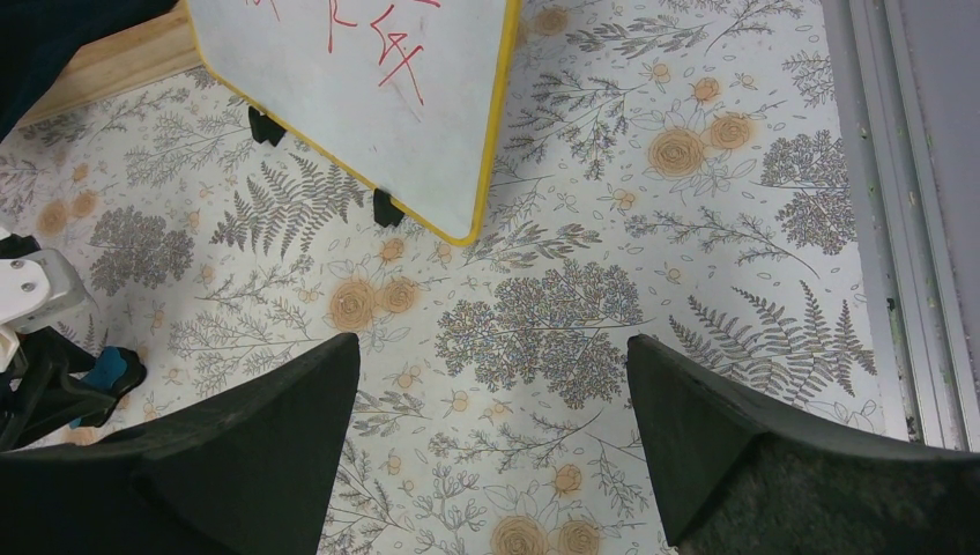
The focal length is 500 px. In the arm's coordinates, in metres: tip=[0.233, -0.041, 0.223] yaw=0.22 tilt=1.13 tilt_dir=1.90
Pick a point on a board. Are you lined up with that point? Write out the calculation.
Board: at (376, 74)
Going straight down, the gripper lands at: (566, 379)
Offset right in the image ≈ -0.106 m
Offset up in the image ≈ 0.188 m
Image right, in the arm's axes = (cos(yaw), sin(yaw)) = (cos(0.22), sin(0.22)) = (0.976, 0.218)
Image up, in the arm's axes = (-sin(yaw), cos(yaw)) = (-0.218, 0.976)
Move = offset right * image right + offset up * image up = -0.106 * (0.976, 0.218) + 0.188 * (-0.218, 0.976) = (-0.144, 0.160) m
New position = tip + move = (0.233, -0.041) + (-0.144, 0.160) = (0.089, 0.119) m
Length of the move = sqrt((-0.144)^2 + 0.160^2) = 0.215 m
Lined up (within 0.02 m)? 0.215 >= 0.02, so no
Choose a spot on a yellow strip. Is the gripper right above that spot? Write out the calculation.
Yellow strip: at (505, 45)
Going straight down, the gripper lands at: (566, 379)
Offset right in the image ≈ -0.011 m
Offset up in the image ≈ 0.157 m
Image right, in the arm's axes = (cos(yaw), sin(yaw)) = (cos(0.22), sin(0.22)) = (0.976, 0.218)
Image up, in the arm's axes = (-sin(yaw), cos(yaw)) = (-0.218, 0.976)
Move = offset right * image right + offset up * image up = -0.011 * (0.976, 0.218) + 0.157 * (-0.218, 0.976) = (-0.045, 0.151) m
New position = tip + move = (0.233, -0.041) + (-0.045, 0.151) = (0.188, 0.110) m
Length of the move = sqrt((-0.045)^2 + 0.151^2) = 0.158 m
Lined up (within 0.02 m)? 0.158 >= 0.02, so no
